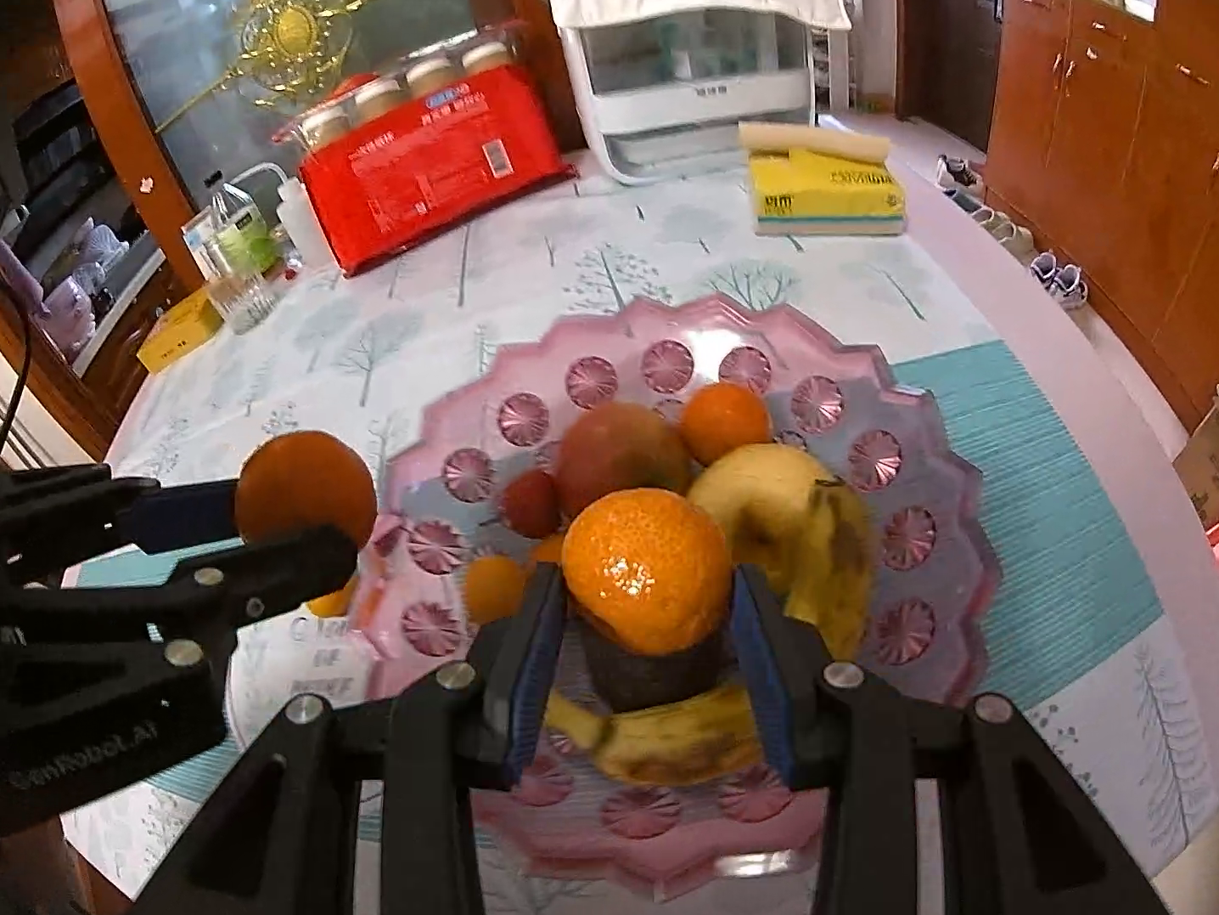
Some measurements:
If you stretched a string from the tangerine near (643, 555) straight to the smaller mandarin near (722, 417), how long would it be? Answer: It comes to 14.1 cm.
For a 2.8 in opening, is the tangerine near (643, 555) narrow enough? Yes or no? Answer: yes
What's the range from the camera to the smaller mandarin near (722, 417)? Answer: The smaller mandarin near (722, 417) sits about 24.1 cm away.
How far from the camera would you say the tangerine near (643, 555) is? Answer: Estimated at 10.9 cm.
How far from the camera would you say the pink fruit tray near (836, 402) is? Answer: About 24.8 cm from the camera.
